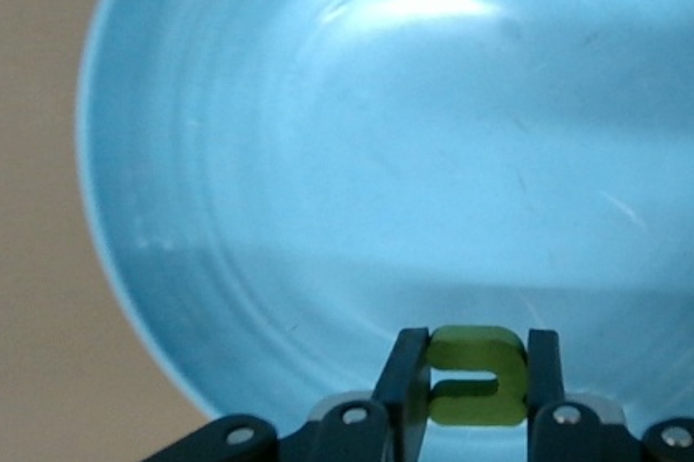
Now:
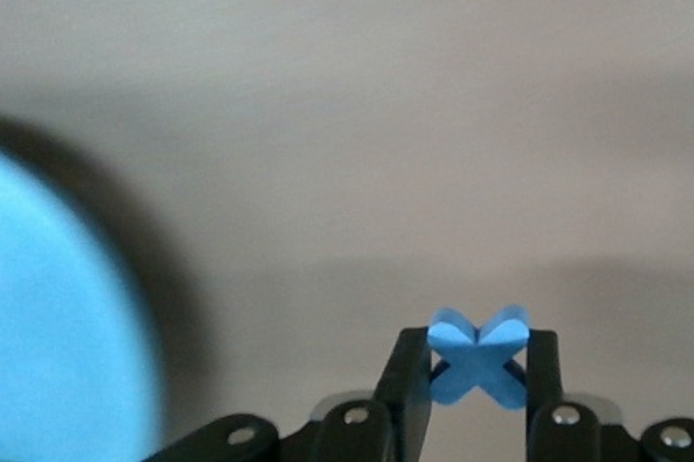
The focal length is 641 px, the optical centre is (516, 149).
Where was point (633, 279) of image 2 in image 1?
out of view
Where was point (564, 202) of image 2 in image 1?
out of view
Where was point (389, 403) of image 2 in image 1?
on the gripper
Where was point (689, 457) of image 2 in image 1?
on the gripper
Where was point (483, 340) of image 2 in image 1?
moved
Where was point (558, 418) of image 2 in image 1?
on the gripper
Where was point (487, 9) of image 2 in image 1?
out of view
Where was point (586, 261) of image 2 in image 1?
out of view
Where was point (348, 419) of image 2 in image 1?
on the gripper
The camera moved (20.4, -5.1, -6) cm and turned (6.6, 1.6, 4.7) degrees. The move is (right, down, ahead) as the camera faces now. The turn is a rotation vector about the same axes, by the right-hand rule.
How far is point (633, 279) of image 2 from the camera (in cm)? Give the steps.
Match in image 1: out of view, so can't triangulate
Estimated depth ~ 22.8 cm
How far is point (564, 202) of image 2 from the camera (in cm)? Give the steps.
Match in image 1: out of view, so can't triangulate
Estimated depth ~ 22.5 cm
